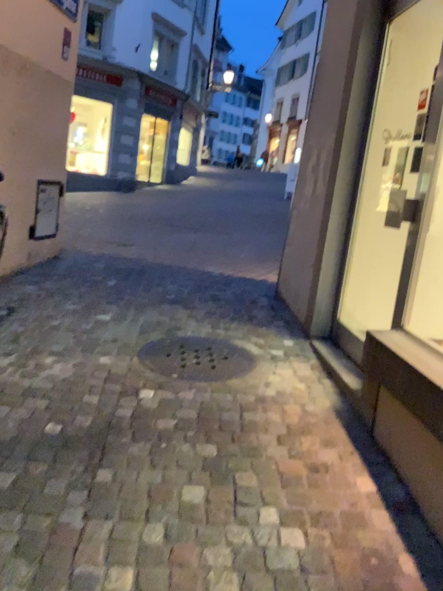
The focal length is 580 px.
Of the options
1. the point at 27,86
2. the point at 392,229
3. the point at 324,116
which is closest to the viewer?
the point at 392,229

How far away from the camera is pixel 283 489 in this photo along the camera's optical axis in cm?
227

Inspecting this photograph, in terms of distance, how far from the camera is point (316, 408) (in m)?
3.03

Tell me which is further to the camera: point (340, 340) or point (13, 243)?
point (13, 243)

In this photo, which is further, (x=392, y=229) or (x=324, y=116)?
(x=324, y=116)

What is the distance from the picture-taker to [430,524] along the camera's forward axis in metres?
2.05

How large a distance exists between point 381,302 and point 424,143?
148 centimetres

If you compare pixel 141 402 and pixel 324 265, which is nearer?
pixel 141 402

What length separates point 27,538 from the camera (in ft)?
6.21

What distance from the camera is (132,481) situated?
226 centimetres

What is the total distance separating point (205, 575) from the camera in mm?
1803

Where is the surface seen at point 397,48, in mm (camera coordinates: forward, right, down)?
(3748, 1165, -1630)

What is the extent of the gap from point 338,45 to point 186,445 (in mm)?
2820

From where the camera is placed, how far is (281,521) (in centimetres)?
208

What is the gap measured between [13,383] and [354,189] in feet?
7.91

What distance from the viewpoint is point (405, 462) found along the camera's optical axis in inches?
90.2

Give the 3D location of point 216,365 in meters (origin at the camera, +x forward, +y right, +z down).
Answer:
(3.47, -0.03, 0.41)

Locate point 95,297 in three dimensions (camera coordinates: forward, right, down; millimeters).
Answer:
(4485, -981, 14)

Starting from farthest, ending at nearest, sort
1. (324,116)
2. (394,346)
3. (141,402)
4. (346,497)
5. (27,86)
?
1. (27,86)
2. (324,116)
3. (141,402)
4. (394,346)
5. (346,497)

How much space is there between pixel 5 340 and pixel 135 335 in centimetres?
80

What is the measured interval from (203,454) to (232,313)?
207cm

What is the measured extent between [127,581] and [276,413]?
4.28 ft

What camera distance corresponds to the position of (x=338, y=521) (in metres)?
2.10
